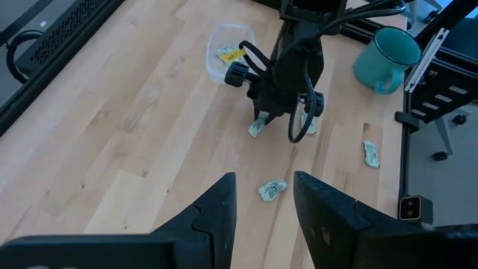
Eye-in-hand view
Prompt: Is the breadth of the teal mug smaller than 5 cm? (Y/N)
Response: N

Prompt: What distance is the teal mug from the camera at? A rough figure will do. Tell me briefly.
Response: 55 cm from the camera.

